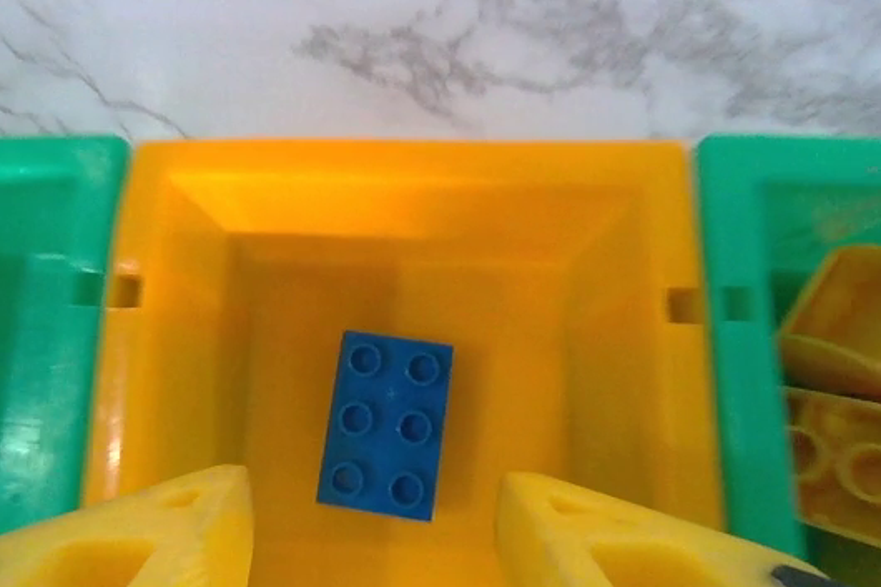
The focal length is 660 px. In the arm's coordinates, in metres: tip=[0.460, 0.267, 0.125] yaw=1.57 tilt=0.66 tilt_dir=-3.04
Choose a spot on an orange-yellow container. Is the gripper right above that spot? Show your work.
Orange-yellow container: pixel (544, 258)
Going straight down, the gripper lands at: (402, 456)
Gap right in the image ≈ 0.043 m
Gap up in the image ≈ 0.056 m
Image right, in the arm's axes = (cos(yaw), sin(yaw)) = (cos(1.57), sin(1.57)) = (0.001, 1.000)
Image up, in the arm's axes = (-sin(yaw), cos(yaw)) = (-1.000, 0.001)
Move = gap right × image right + gap up × image up = 0.043 × (0.001, 1.000) + 0.056 × (-1.000, 0.001) = (-0.056, 0.043) m
Goal = tip + move = (0.460, 0.267) + (-0.056, 0.043) = (0.404, 0.310) m
Distance to move = √((-0.056)² + 0.043²) = 0.071 m
Lined up (within 0.02 m)? 0.071 ≥ 0.02, so no
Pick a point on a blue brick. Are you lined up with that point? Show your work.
Blue brick: pixel (393, 379)
Going straight down, the gripper lands at: (402, 456)
Gap right in the image ≈ -0.002 m
Gap up in the image ≈ 0.020 m
Image right, in the arm's axes = (cos(yaw), sin(yaw)) = (cos(1.57), sin(1.57)) = (0.001, 1.000)
Image up, in the arm's axes = (-sin(yaw), cos(yaw)) = (-1.000, 0.001)
Move = gap right × image right + gap up × image up = -0.002 × (0.001, 1.000) + 0.020 × (-1.000, 0.001) = (-0.020, -0.002) m
Goal = tip + move = (0.460, 0.267) + (-0.020, -0.002) = (0.440, 0.265) m
Distance to move = √((-0.020)² + (-0.002)²) = 0.02010 m
Lined up (within 0.02 m)? 0.02010 ≥ 0.02, so no
